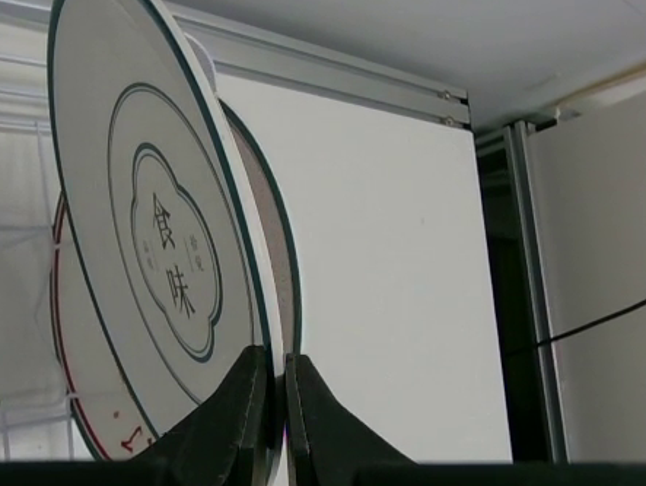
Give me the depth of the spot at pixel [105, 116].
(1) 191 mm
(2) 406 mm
(1)
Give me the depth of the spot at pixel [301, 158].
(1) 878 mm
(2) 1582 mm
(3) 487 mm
(3)
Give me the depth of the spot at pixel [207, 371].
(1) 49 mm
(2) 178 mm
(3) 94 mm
(2)
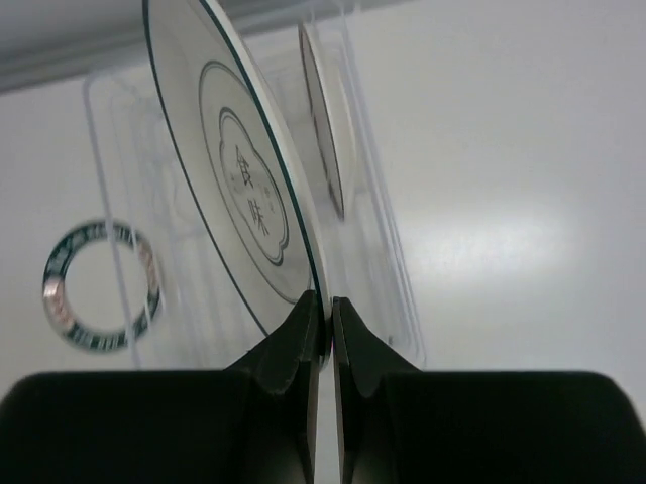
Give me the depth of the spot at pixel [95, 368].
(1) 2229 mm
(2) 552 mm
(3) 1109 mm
(2)
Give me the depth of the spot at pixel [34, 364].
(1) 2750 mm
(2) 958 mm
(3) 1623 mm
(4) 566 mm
(4)
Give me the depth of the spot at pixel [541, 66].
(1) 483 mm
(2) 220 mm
(1)
